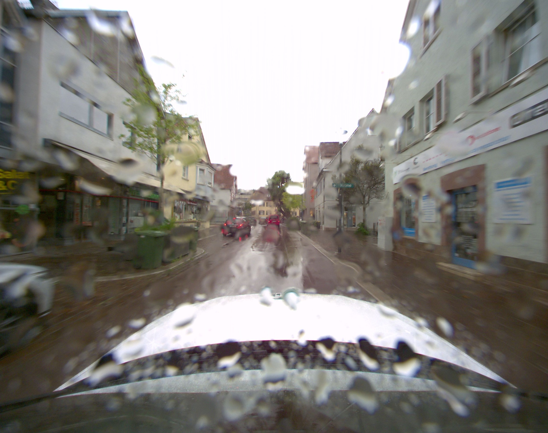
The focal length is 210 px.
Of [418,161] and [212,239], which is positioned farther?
[212,239]

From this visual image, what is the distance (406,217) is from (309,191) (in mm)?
29660

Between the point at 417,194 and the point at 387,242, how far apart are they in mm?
2558

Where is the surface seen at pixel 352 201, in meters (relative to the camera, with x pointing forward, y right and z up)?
(17.14, 6.28, 1.17)

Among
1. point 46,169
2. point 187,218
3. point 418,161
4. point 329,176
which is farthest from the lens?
point 329,176

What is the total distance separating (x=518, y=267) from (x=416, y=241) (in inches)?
131

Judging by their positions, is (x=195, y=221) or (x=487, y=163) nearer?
(x=487, y=163)

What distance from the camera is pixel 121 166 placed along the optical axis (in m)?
9.79

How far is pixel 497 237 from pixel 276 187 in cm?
3384

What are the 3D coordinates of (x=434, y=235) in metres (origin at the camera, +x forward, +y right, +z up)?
(6.30, 4.81, -0.61)

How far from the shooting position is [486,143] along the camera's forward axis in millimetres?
4588

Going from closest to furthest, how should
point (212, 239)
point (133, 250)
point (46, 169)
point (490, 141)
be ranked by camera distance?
point (490, 141), point (133, 250), point (46, 169), point (212, 239)

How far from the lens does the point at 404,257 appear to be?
24.8ft

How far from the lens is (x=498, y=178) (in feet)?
14.2

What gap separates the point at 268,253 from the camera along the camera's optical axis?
843 centimetres

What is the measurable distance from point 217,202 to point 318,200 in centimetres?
1626

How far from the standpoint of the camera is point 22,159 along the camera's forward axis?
6.62 m

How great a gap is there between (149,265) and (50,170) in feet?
22.3

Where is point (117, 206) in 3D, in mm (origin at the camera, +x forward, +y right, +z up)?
(10713, -8388, 464)

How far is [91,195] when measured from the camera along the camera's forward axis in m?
9.71

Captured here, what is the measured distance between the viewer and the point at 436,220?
623 cm

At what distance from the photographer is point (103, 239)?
10215mm

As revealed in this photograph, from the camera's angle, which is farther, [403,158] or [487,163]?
[403,158]
